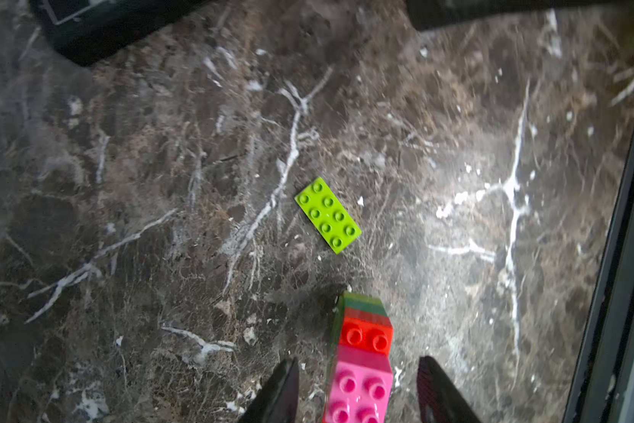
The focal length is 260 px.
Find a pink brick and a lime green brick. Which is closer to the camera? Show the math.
Pink brick: pixel (356, 406), depth ≈ 13.7 cm
Lime green brick: pixel (330, 218), depth ≈ 24.2 cm
Depths: 13.7 < 24.2
Closer: pink brick
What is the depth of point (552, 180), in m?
0.262
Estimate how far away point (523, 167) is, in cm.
26.1
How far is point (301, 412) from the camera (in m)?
0.254
